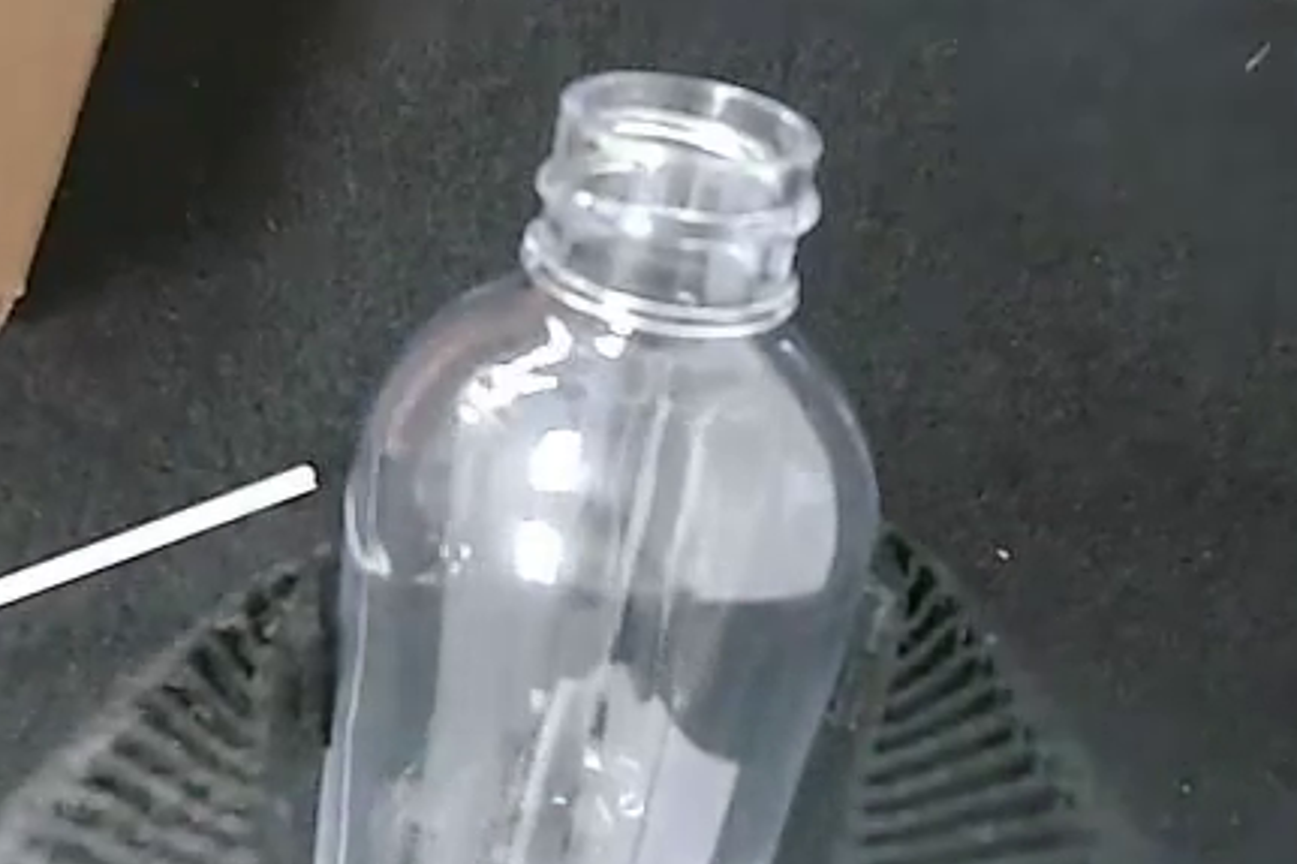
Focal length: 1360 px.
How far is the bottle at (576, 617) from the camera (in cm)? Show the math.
Real span ≈ 4.4 cm
Edges: (342, 598), (846, 640)
Apparent span = sqrt((846 - 342)^2 + (640 - 598)^2) = 506 px
Depth = focal length * real span / apparent span = 1360 * 4.4 / 506 = 11.8 cm
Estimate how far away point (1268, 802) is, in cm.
19.4
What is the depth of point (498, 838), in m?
0.121
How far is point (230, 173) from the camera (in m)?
0.189
